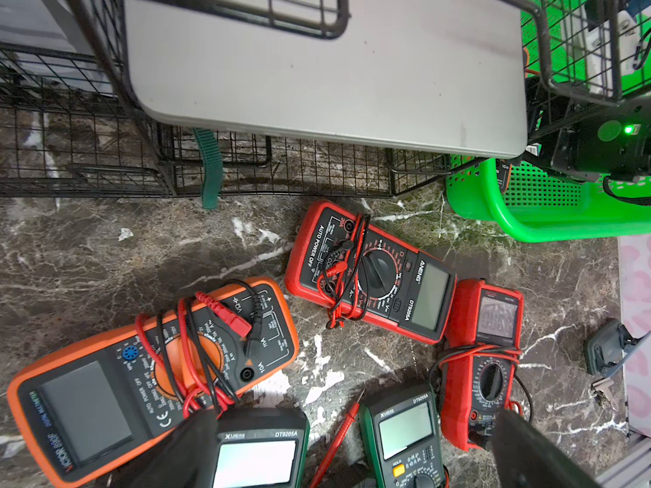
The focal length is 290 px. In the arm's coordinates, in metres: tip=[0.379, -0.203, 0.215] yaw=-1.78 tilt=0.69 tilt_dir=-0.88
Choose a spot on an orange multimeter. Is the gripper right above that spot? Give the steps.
Orange multimeter: pixel (95, 405)
Spot straight below the gripper: (265, 337)
Offset right in the image ≈ -0.106 m
Offset up in the image ≈ -0.032 m
Image right, in the arm's axes = (cos(yaw), sin(yaw)) = (cos(-1.78), sin(-1.78)) = (-0.208, -0.978)
Image up, in the arm's axes = (-sin(yaw), cos(yaw)) = (0.978, -0.208)
Move = offset right × image right + offset up × image up = -0.106 × (-0.208, -0.978) + (-0.032) × (0.978, -0.208) = (-0.009, 0.110) m
Target = tip + move = (0.379, -0.203) + (-0.009, 0.110) = (0.370, -0.093) m
Distance to move = √((-0.009)² + 0.110²) = 0.110 m
Lined up (within 0.02 m)? 0.110 ≥ 0.02, so no
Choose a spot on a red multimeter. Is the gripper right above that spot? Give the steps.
Red multimeter: pixel (351, 264)
Spot straight below the gripper: (265, 337)
Offset right in the image ≈ 0.076 m
Offset up in the image ≈ 0.057 m
Image right, in the arm's axes = (cos(yaw), sin(yaw)) = (cos(-1.78), sin(-1.78)) = (-0.208, -0.978)
Image up, in the arm's axes = (-sin(yaw), cos(yaw)) = (0.978, -0.208)
Move = offset right × image right + offset up × image up = 0.076 × (-0.208, -0.978) + 0.057 × (0.978, -0.208) = (0.040, -0.086) m
Target = tip + move = (0.379, -0.203) + (0.040, -0.086) = (0.419, -0.289) m
Distance to move = √(0.040² + (-0.086)²) = 0.095 m
Lined up (within 0.02 m)? 0.095 ≥ 0.02, so no
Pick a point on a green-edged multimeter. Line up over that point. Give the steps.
Green-edged multimeter: pixel (400, 423)
Spot straight below the gripper: (265, 337)
Offset right in the image ≈ 0.140 m
Offset up in the image ≈ -0.097 m
Image right, in the arm's axes = (cos(yaw), sin(yaw)) = (cos(-1.78), sin(-1.78)) = (-0.208, -0.978)
Image up, in the arm's axes = (-sin(yaw), cos(yaw)) = (0.978, -0.208)
Move = offset right × image right + offset up × image up = 0.140 × (-0.208, -0.978) + (-0.097) × (0.978, -0.208) = (-0.124, -0.117) m
Target = tip + move = (0.379, -0.203) + (-0.124, -0.117) = (0.255, -0.320) m
Distance to move = √((-0.124)² + (-0.117)²) = 0.170 m
Already lined up (within 0.02 m)? 0.170 ≥ 0.02, so no
